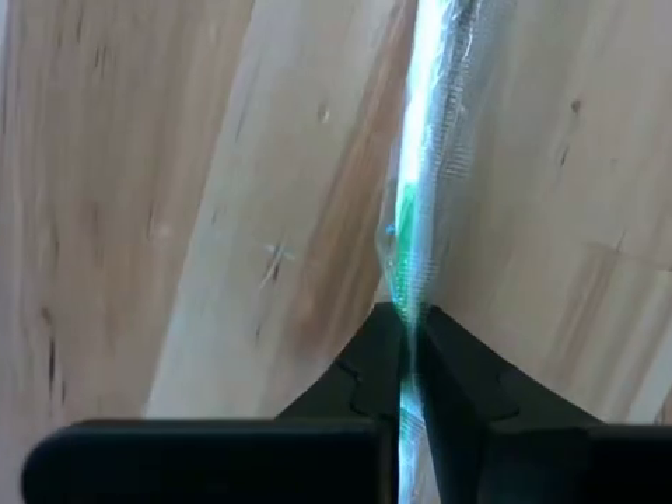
Q: For pixel column 339, row 392 and pixel column 570, row 191, which is farther from the camera?
A: pixel column 570, row 191
Q: How far is pixel column 62, row 415 from me, looking through this camera?
A: 0.112m
Q: Has pixel column 443, row 216 got more than 0.18m of space between it and the camera? Return a boolean.
A: false
Q: Estimate how far from the lens pixel column 9, row 398 is.
A: 0.110m
Q: I'd like the distance from the camera to pixel column 213, row 174.
A: 0.101m
